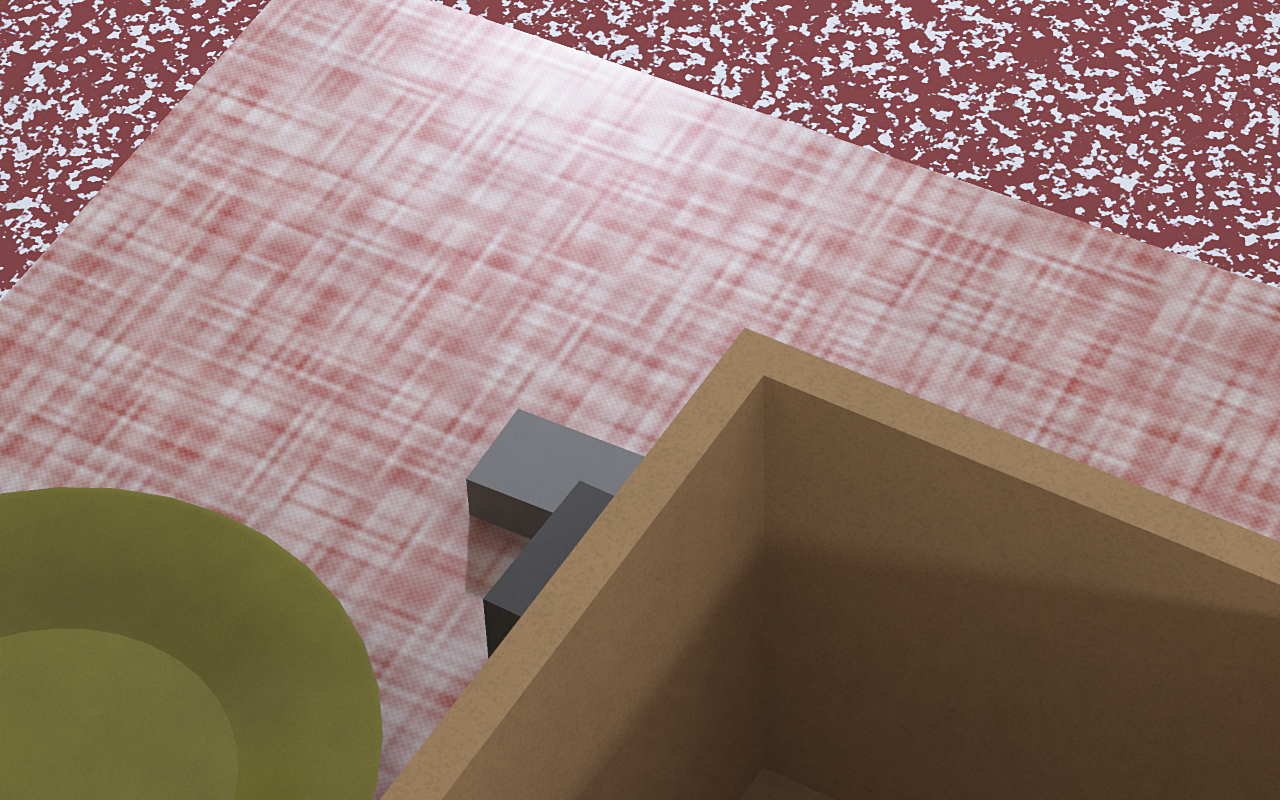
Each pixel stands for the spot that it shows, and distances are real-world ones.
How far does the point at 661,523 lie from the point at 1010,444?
0.09 metres

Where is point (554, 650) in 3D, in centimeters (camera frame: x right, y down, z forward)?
(-2.0, 6.0, 83.8)

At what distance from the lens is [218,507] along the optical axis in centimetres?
109.7

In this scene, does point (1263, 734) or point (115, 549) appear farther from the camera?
point (115, 549)

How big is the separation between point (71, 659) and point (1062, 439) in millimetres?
316

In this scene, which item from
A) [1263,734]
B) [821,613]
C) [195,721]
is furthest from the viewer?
[195,721]

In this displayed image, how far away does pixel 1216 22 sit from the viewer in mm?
2457

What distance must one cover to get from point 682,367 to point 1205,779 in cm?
27.9

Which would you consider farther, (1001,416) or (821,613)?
(1001,416)

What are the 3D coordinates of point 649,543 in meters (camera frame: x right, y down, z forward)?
(0.002, 0.036, 0.869)

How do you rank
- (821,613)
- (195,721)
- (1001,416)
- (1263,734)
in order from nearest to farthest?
(1263,734) → (821,613) → (195,721) → (1001,416)

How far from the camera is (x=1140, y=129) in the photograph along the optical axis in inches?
93.92

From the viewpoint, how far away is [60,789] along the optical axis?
1.02m

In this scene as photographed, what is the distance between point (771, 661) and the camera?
98.2 centimetres

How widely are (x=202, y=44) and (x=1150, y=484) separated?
147.7cm

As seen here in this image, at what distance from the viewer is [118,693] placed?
104.3 centimetres

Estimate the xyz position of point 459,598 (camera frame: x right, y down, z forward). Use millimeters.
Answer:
(-55, 61, 1070)

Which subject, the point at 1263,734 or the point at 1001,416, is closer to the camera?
the point at 1263,734

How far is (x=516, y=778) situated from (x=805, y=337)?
0.33m

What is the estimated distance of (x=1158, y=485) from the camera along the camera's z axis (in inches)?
43.06

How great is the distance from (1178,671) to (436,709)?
9.83 inches

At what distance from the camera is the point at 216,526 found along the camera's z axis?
3.501 feet

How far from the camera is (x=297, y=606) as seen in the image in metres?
1.05
